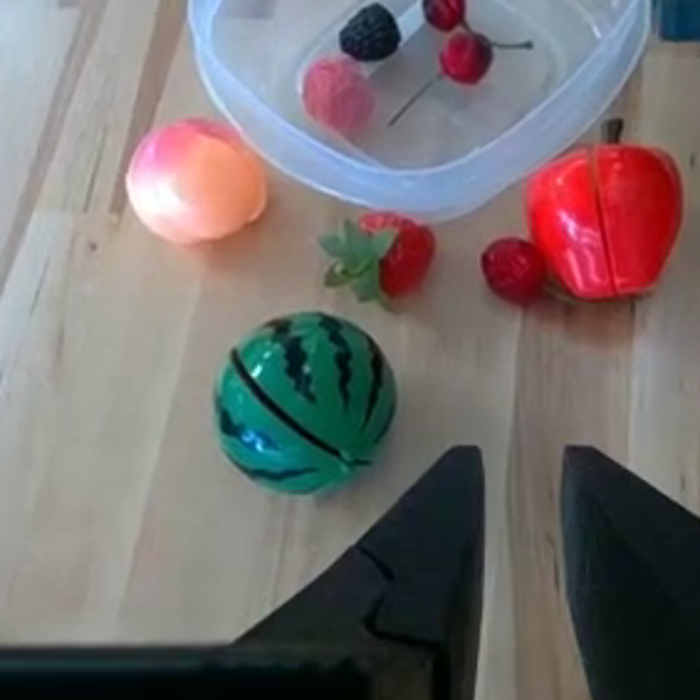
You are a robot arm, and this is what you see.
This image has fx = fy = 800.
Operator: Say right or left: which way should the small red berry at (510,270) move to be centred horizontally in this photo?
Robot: left
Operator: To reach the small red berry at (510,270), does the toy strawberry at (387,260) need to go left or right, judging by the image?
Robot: right
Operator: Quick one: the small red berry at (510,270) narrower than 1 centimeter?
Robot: Nope
